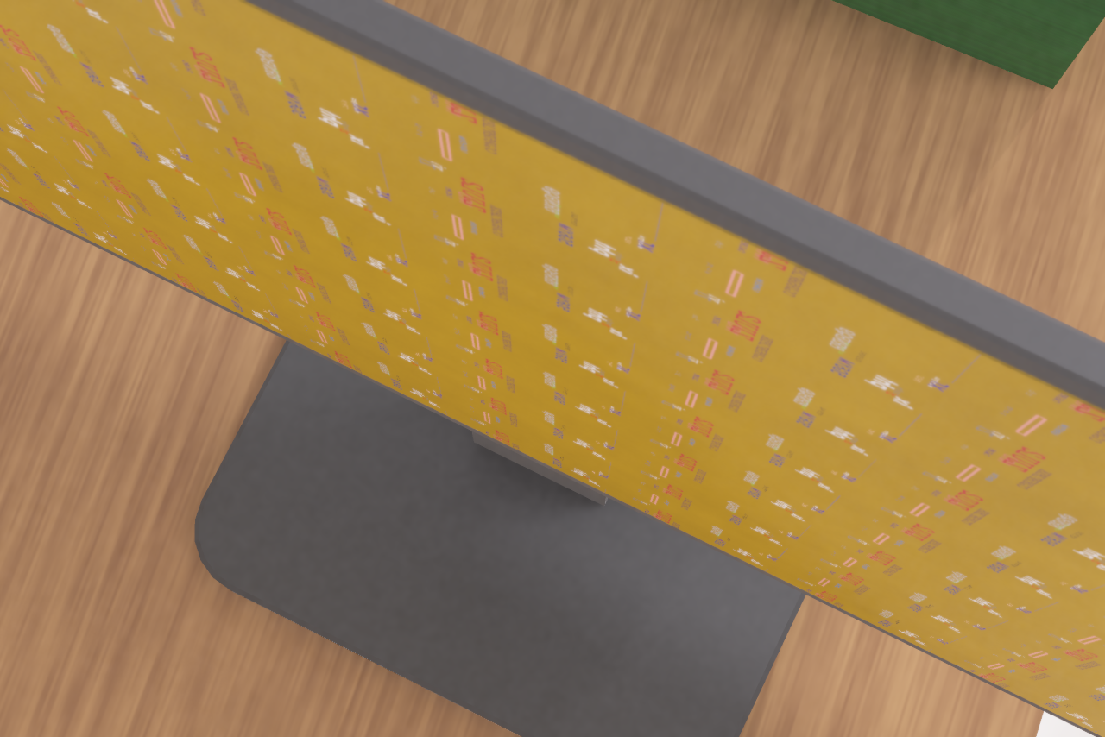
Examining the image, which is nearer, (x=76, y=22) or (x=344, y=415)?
(x=76, y=22)

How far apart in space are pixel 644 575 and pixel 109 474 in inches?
8.19

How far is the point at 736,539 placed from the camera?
670 millimetres

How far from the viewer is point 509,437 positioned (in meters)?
0.69

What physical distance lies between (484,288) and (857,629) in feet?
1.21

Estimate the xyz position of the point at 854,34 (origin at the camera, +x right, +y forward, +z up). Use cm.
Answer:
(12.0, 86.5, 13.3)

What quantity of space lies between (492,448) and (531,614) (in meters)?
0.06

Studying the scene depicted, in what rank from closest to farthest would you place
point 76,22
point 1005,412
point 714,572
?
point 1005,412 < point 76,22 < point 714,572

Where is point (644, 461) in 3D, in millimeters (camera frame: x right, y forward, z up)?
(26, 614, -26)

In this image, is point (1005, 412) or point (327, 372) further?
point (327, 372)

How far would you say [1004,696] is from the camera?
2.673 ft

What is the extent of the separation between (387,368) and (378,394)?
0.486ft

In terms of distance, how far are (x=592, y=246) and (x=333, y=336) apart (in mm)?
269

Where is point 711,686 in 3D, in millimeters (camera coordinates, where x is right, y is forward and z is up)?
(59, 805, -118)

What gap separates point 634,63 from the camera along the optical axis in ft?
2.83

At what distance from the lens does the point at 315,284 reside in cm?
59.7

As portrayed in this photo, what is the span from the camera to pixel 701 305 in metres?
0.41

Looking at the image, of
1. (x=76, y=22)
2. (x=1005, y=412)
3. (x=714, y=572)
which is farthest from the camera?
(x=714, y=572)

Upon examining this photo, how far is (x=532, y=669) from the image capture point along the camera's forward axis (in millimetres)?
806

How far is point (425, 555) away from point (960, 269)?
0.774 feet

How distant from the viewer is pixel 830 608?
2.693 feet

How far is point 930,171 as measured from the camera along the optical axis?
2.802 ft
